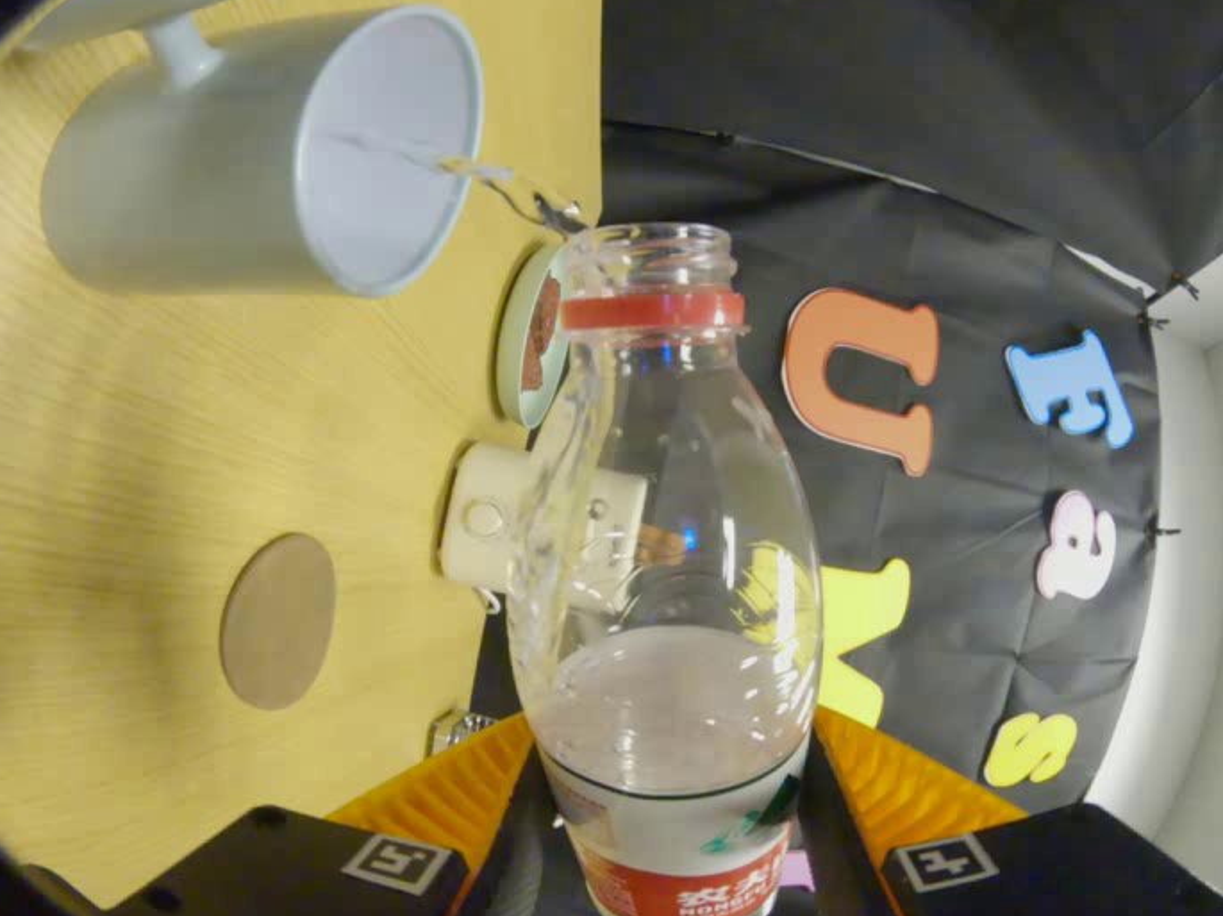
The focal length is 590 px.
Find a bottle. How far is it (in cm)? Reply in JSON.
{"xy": [661, 574], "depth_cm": 8.9}
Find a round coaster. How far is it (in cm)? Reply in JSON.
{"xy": [288, 582], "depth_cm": 25.9}
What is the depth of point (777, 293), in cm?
94.6
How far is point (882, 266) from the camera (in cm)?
101.3
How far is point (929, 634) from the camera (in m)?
0.915
